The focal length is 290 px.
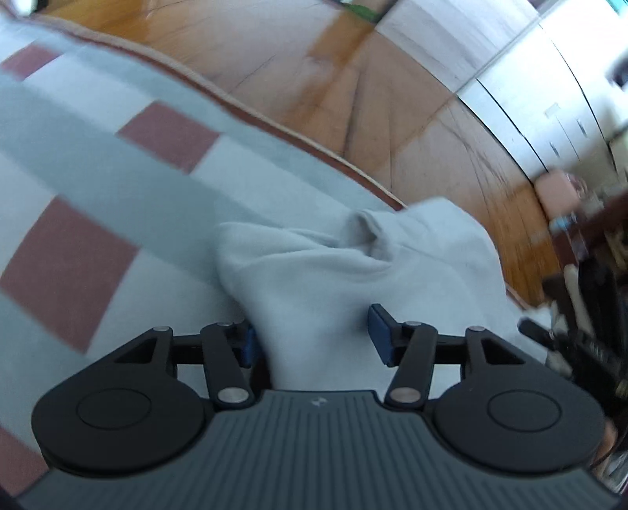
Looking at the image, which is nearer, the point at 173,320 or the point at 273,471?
the point at 273,471

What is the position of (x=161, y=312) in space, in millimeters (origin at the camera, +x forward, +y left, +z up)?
(128, 80, -31)

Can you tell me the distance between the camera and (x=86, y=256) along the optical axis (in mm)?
115

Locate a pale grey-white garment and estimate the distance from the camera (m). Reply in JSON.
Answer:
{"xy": [334, 274], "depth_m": 0.152}

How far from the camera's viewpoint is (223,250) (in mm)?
146

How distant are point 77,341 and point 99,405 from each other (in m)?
0.080

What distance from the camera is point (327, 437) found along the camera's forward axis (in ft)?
0.157

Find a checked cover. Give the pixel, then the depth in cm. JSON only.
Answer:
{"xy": [117, 176], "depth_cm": 14.1}

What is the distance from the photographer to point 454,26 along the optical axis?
0.811m

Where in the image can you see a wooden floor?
(334, 78)

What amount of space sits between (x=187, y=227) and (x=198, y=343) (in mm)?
84

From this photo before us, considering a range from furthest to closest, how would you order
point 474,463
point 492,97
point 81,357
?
point 492,97
point 81,357
point 474,463

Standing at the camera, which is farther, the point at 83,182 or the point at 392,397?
the point at 83,182

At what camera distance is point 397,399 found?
0.195 ft

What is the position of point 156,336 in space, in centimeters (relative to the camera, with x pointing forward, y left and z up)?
(8.7, 5.7, -2.9)

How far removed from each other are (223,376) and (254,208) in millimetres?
132

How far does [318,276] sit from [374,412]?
9.6 centimetres

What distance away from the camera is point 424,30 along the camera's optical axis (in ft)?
2.831

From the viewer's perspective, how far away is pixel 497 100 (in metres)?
0.993

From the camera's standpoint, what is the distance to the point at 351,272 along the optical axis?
0.157 m
